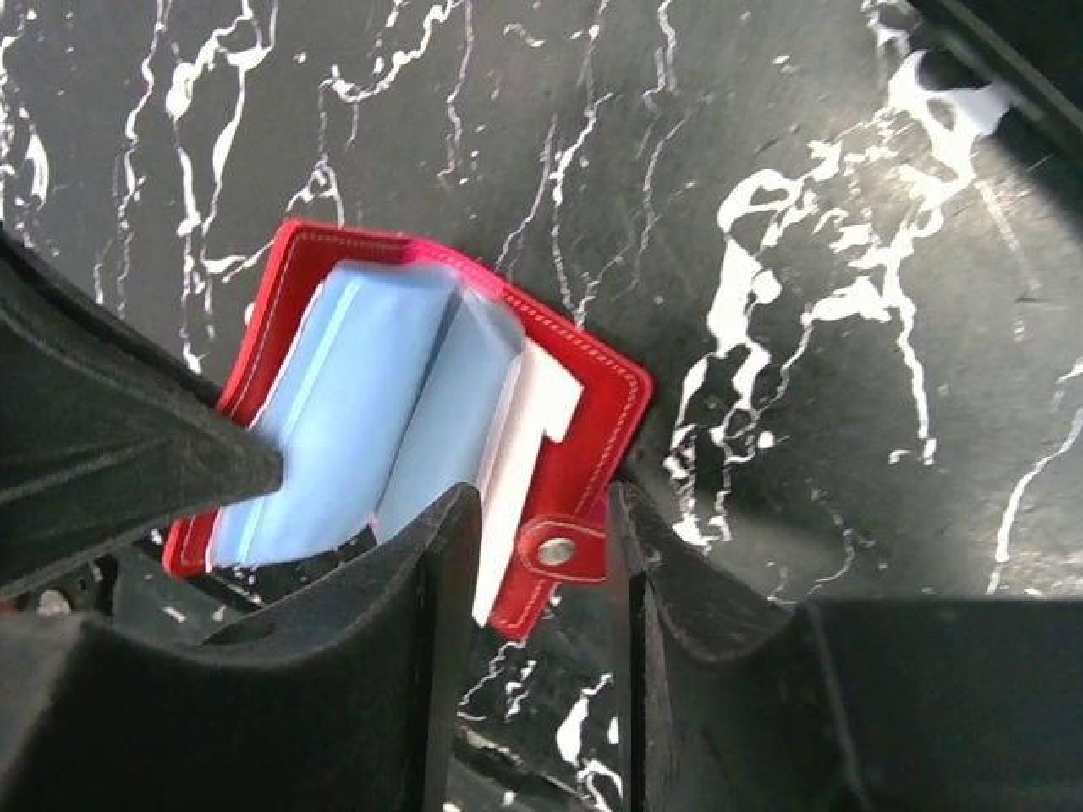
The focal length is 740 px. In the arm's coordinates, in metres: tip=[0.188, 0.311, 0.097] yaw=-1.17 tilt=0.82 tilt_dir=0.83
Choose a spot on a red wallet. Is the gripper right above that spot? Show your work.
Red wallet: pixel (562, 515)
Spot straight below the gripper: (656, 434)
Offset right in the image: about -0.024 m
Offset up in the image: about -0.024 m
Image right, in the arm's axes = (cos(yaw), sin(yaw)) = (cos(-1.17), sin(-1.17)) = (0.390, -0.921)
Image up, in the arm's axes = (-sin(yaw), cos(yaw)) = (0.921, 0.390)
Move = offset right * image right + offset up * image up = -0.024 * (0.390, -0.921) + (-0.024) * (0.921, 0.390) = (-0.031, 0.013) m
New position = tip + move = (0.188, 0.311) + (-0.031, 0.013) = (0.157, 0.324) m
Length of the move = sqrt((-0.031)^2 + 0.013^2) = 0.034 m
Lined up (within 0.02 m)? 0.034 >= 0.02, so no
